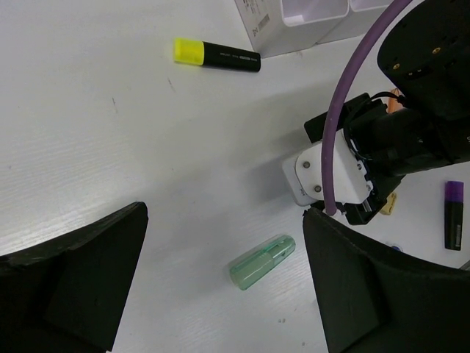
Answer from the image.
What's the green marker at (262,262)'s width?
1.2 in
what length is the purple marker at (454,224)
4.1 in
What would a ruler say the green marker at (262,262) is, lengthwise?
3.4 in
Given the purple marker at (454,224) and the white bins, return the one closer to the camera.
The white bins
